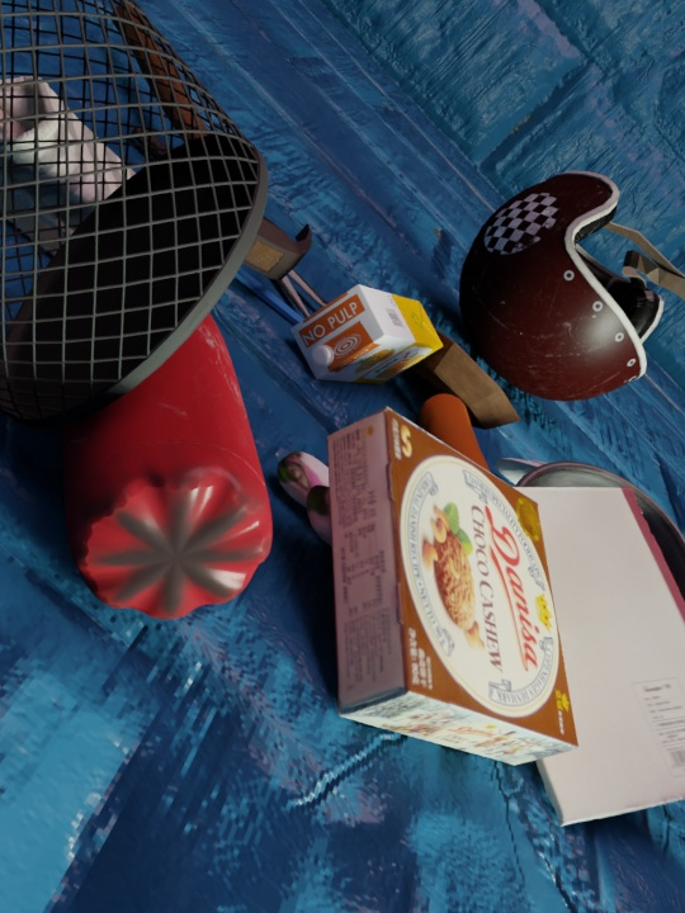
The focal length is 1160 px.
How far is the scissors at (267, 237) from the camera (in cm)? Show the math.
Edge pixels: (151, 135), (308, 315)
Real span across the line of sight ≈ 18.1 cm
Span in the image = √((308 - 151)² + (315 - 135)²) = 239 px
Depth = focal length · real span / span in the image = 1160 · 18.1 / 239 = 87.8 cm
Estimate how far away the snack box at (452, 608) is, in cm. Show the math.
Edge pixels: (432, 434), (447, 748)
Real span across the line of sight ≈ 15.7 cm
Span in the image = √((447 - 432)² + (748 - 434)²) = 314 px
Depth = focal length · real span / span in the image = 1160 · 15.7 / 314 = 58.0 cm
